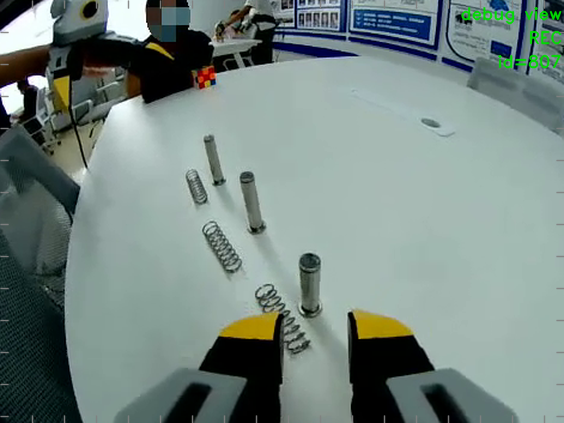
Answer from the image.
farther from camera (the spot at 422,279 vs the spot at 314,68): The spot at 314,68
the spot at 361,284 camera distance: 0.177 m
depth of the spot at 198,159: 0.325 m
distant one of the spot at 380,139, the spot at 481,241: The spot at 380,139
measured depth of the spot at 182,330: 0.157 m
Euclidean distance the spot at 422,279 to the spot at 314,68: 0.767 m
